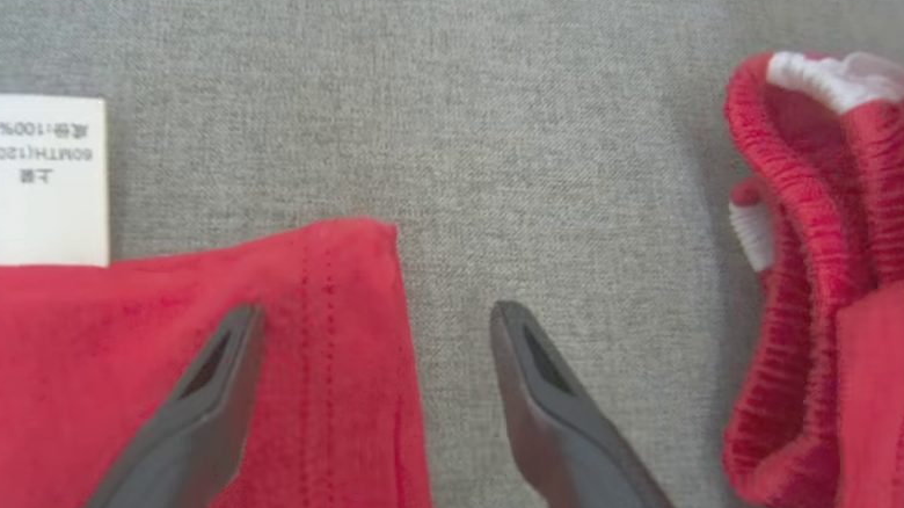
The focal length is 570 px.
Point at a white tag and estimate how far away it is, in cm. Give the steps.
Pixel: (31, 137)
Edge pixels: (32, 95), (32, 263)
Apparent size = 263 - 95 = 168 px
Real size ≈ 3.2 cm
Depth = focal length * real size / apparent size = 570 * 3.2 / 168 = 10.9 cm
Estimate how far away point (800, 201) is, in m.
0.109
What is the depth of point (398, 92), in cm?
13.2
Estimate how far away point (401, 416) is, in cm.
11.8
